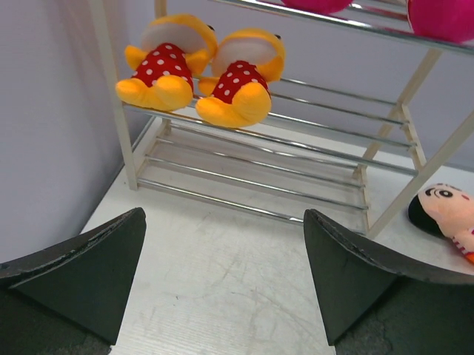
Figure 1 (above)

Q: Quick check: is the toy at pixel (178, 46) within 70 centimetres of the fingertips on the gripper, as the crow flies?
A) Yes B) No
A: A)
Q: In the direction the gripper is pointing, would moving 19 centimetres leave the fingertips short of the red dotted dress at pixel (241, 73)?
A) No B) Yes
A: B)
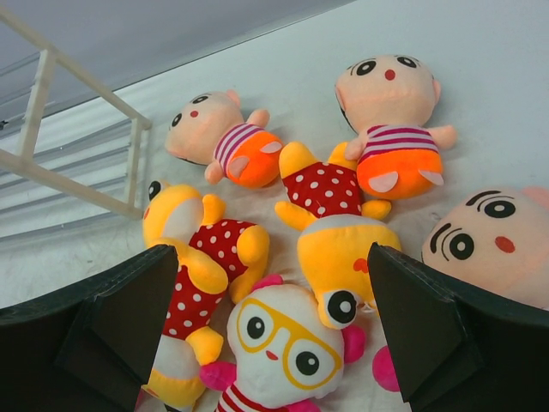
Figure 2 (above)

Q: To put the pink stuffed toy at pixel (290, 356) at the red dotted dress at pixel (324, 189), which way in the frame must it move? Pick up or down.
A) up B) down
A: A)
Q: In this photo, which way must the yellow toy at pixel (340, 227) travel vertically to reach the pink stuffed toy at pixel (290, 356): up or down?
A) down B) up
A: A)
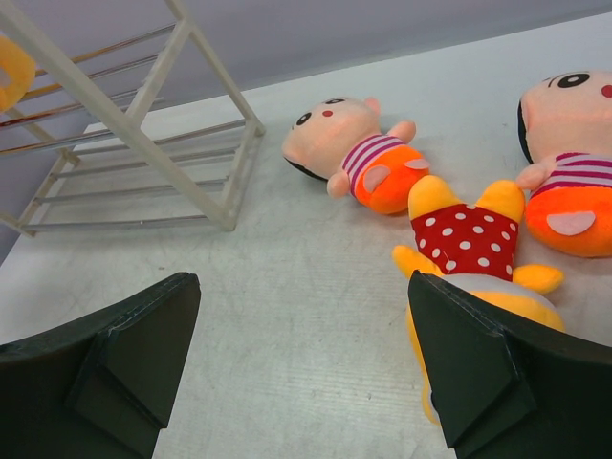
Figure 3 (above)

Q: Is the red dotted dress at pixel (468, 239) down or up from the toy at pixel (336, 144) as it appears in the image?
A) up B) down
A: B)
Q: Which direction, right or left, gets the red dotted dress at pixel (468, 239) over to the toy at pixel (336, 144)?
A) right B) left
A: B)
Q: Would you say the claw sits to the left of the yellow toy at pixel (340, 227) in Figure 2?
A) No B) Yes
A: B)
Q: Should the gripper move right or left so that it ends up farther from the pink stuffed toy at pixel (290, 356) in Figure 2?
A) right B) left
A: B)
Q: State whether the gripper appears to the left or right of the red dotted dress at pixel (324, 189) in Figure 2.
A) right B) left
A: B)
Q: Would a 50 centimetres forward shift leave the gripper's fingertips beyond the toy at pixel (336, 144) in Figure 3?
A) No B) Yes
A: B)
